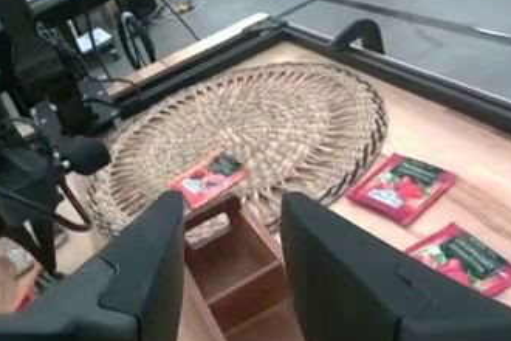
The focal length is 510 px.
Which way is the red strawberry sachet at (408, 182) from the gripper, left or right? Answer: Right!
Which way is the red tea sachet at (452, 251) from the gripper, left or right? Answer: Right!
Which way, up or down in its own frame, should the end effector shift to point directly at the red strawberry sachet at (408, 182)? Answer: Move down.
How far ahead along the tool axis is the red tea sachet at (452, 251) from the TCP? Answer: Around 224 mm to go.
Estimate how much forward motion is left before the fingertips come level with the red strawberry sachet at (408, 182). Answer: About 312 mm.
